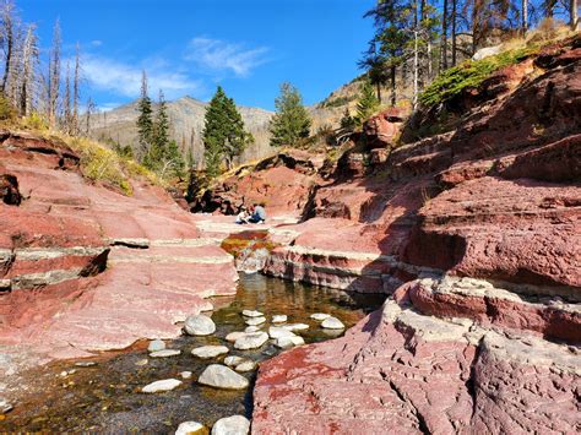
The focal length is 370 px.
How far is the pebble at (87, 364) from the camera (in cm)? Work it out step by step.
Edges: (74, 364), (97, 364)
Actual span ≈ 35.4 cm
Span in the image = 97 − 74 = 23 px
Depth = focal length × actual span ÷ span in the image = 370 × 35.4 ÷ 23 = 569.5 cm
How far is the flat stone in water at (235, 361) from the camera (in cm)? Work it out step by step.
Edges: (224, 359), (244, 361)
Actual span ≈ 34.2 cm
Span in the image = √((244 − 224)² + (361 − 359)²) = 20 px
Depth = focal length × actual span ÷ span in the image = 370 × 34.2 ÷ 20 = 632.7 cm
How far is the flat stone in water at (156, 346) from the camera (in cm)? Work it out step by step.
Edges: (147, 346), (165, 344)
Actual span ≈ 33.2 cm
Span in the image = √((165 − 147)² + (346 − 344)²) = 18 px
Depth = focal length × actual span ÷ span in the image = 370 × 33.2 ÷ 18 = 682.4 cm
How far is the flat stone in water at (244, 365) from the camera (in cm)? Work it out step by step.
Edges: (235, 367), (256, 364)
Actual span ≈ 34.4 cm
Span in the image = √((256 − 235)² + (367 − 364)²) = 21 px
Depth = focal length × actual span ÷ span in the image = 370 × 34.4 ÷ 21 = 606.1 cm
